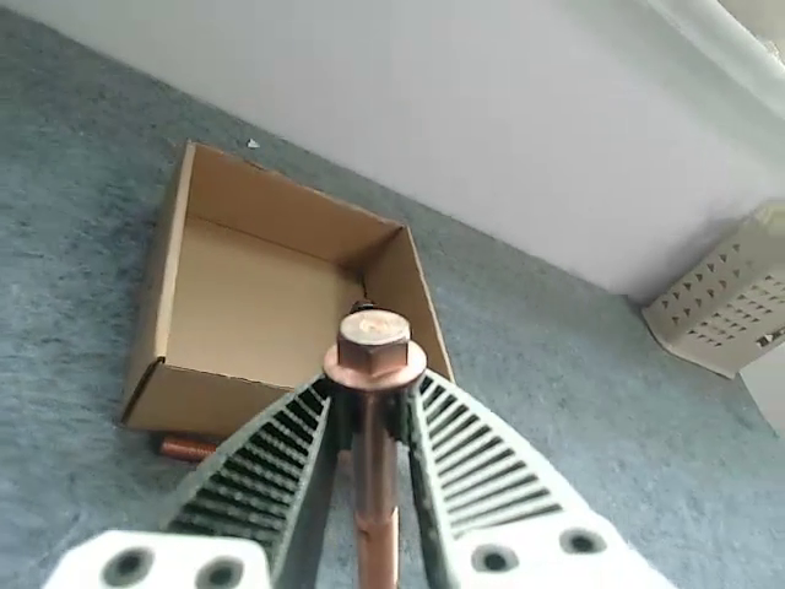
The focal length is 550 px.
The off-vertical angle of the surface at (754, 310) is 1°.
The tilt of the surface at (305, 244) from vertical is 3°.
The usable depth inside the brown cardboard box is 4.9 cm.
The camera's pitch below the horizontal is 34°.
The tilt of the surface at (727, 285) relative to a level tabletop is 89°.
